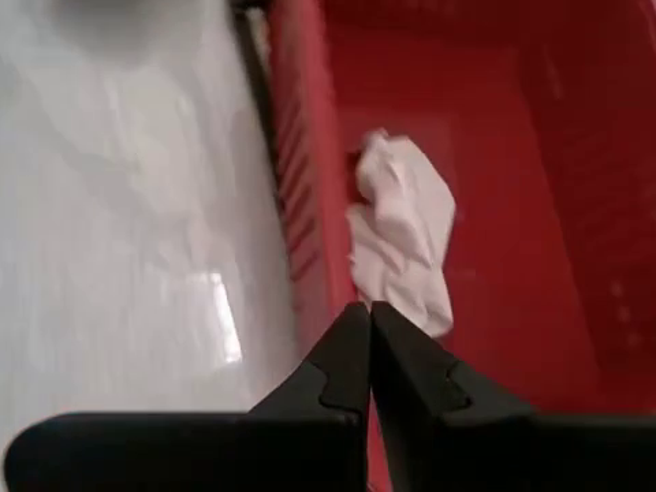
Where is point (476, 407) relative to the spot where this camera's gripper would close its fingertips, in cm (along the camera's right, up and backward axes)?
(1.0, -0.3, 5.0)

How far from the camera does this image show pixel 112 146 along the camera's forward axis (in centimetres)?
49.3

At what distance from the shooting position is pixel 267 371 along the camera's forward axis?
478 mm

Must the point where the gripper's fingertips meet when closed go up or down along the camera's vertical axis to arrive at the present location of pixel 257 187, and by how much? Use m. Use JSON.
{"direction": "up", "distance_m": 0.089}

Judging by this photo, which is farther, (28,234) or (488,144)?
(488,144)

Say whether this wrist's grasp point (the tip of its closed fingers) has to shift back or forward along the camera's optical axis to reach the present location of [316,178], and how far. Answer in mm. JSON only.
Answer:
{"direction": "forward", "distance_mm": 252}

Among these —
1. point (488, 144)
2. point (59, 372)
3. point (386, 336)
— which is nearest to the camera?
point (386, 336)

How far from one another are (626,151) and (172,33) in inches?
22.40

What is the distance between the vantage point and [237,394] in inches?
18.18

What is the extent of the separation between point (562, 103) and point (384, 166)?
0.289 metres

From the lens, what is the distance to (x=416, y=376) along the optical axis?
0.228 ft

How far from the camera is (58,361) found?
421 mm

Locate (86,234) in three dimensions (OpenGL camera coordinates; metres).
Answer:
(-0.253, 0.012, -0.460)

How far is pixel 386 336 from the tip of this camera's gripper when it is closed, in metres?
0.023

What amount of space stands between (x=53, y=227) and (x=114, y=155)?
101mm

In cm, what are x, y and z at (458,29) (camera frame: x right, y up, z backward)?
(18.7, 31.1, -63.5)

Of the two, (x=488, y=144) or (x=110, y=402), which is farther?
(x=488, y=144)

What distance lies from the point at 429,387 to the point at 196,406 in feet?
1.422

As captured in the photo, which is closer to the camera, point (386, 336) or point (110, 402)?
point (386, 336)

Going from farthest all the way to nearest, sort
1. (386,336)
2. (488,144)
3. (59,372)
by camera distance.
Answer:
(488,144) → (59,372) → (386,336)

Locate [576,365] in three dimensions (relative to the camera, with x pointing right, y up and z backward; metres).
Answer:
(0.310, -0.150, -0.551)

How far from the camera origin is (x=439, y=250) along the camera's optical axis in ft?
1.699

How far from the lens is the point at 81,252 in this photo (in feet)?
1.490

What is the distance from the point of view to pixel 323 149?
36.3cm

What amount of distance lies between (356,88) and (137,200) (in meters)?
0.312

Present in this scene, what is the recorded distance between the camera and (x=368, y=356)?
0.254ft

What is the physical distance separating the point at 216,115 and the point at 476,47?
1.326ft
